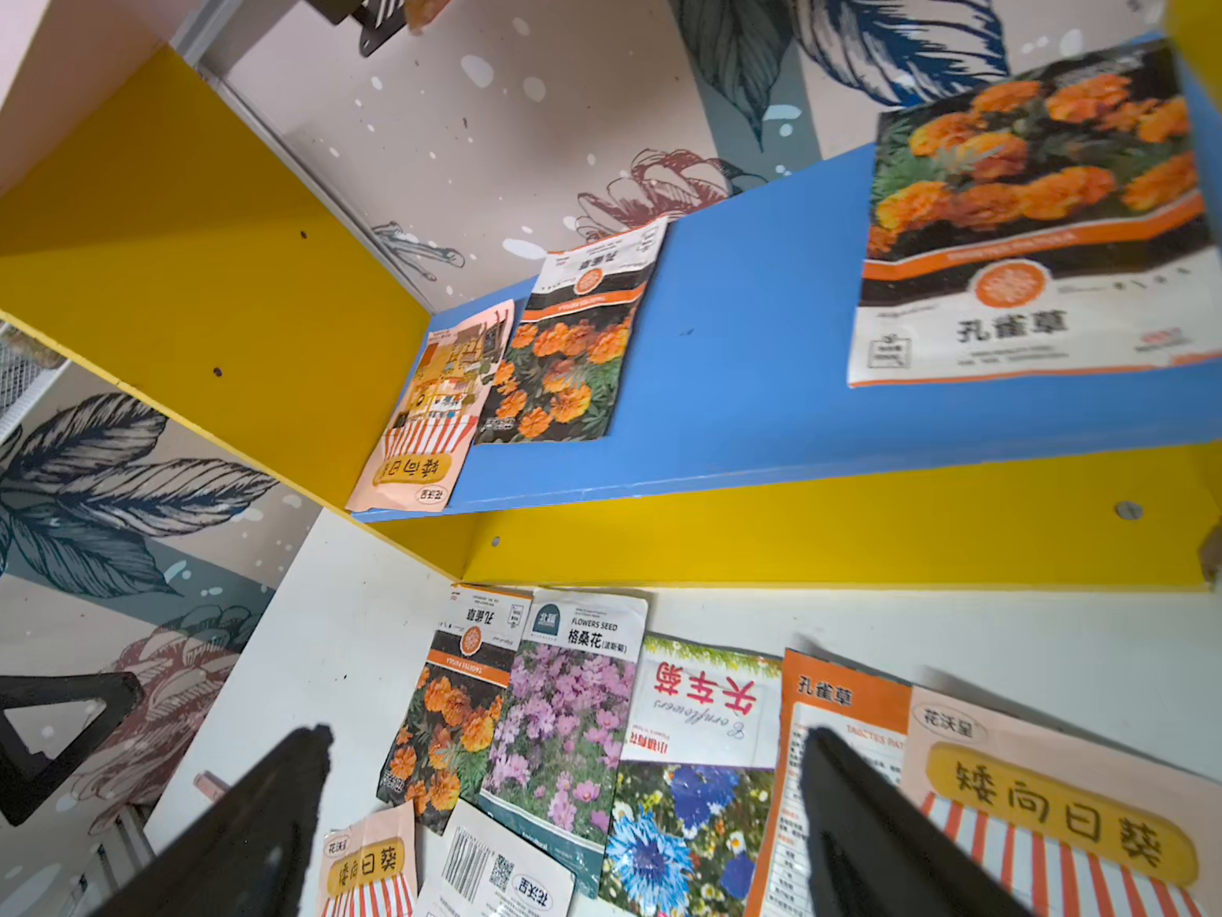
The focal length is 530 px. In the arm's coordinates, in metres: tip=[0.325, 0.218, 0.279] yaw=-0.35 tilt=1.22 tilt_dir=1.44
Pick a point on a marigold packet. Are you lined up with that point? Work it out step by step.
Marigold packet: pixel (435, 766)
Spot straight below the gripper: (819, 868)
Gap right in the image: about -0.274 m
Gap up in the image: about 0.069 m
Image right, in the arm's axes = (cos(yaw), sin(yaw)) = (cos(-0.35), sin(-0.35)) = (0.939, -0.343)
Image up, in the arm's axes = (-sin(yaw), cos(yaw)) = (0.343, 0.939)
Move = gap right * image right + gap up * image up = -0.274 * (0.939, -0.343) + 0.069 * (0.343, 0.939) = (-0.234, 0.159) m
Goal = tip + move = (0.325, 0.218) + (-0.234, 0.159) = (0.091, 0.377) m
Length of the move = sqrt((-0.234)^2 + 0.159^2) = 0.283 m
Lined up (within 0.02 m)? 0.283 >= 0.02, so no
